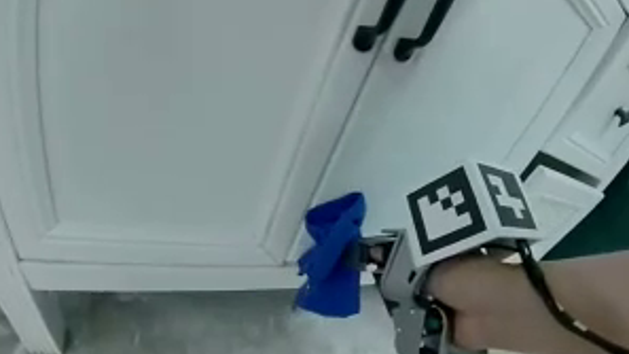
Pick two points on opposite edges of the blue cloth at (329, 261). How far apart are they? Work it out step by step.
Actual span ≈ 13.3 cm
Endpoints: (326, 316), (334, 200)
Span in the image = √((334 - 326)² + (316 - 200)²) = 116 px
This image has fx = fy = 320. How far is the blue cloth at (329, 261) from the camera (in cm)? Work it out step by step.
Distance = focal length · actual span / span in the image = 320 · 13.3 / 116 = 36.7 cm
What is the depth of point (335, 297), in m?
0.349
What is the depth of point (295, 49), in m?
0.222
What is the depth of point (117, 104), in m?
0.201
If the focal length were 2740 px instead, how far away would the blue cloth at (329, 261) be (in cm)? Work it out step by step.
Distance = focal length · actual span / span in the image = 2740 · 13.3 / 116 = 314.2 cm
